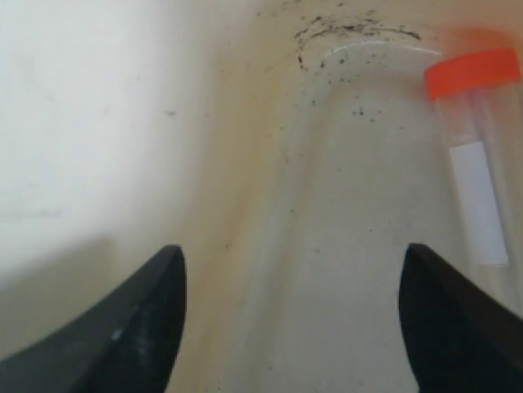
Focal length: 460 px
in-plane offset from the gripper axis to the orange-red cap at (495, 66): right by 7.7 centimetres and up by 4.1 centimetres
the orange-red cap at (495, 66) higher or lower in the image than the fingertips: higher
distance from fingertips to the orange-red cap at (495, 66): 11.6 centimetres
